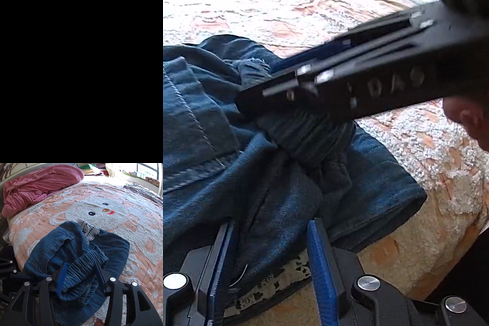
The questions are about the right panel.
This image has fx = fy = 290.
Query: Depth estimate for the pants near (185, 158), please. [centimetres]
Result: 11.3
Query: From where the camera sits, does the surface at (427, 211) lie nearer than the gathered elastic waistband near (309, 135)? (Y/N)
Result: N
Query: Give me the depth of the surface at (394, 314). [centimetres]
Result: 6.7
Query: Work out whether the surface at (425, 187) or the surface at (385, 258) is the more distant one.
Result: surface at (425, 187)
